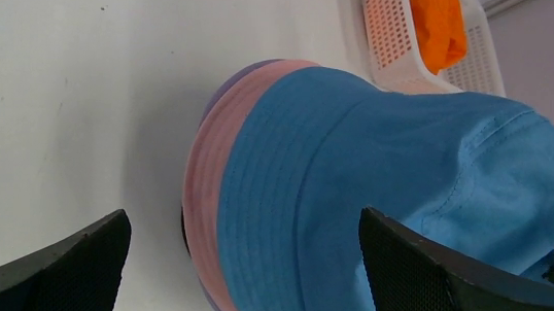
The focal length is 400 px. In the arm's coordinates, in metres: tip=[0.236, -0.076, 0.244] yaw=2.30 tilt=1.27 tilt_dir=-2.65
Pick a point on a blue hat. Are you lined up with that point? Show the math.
Blue hat: at (472, 170)
Spot straight below the gripper: (72, 261)
Offset right in the image ≈ 0.112 m
Offset up in the image ≈ 0.030 m
Image right, in the arm's axes = (cos(yaw), sin(yaw)) = (cos(2.30), sin(2.30)) = (-0.666, 0.746)
Image up, in the arm's axes = (-sin(yaw), cos(yaw)) = (-0.746, -0.666)
Move = offset right × image right + offset up × image up = 0.112 × (-0.666, 0.746) + 0.030 × (-0.746, -0.666) = (-0.097, 0.064) m
Goal = tip + move = (0.236, -0.076) + (-0.097, 0.064) = (0.139, -0.012) m
Length of the move = √((-0.097)² + 0.064²) = 0.116 m
Lined up (within 0.02 m)? 0.116 ≥ 0.02, so no
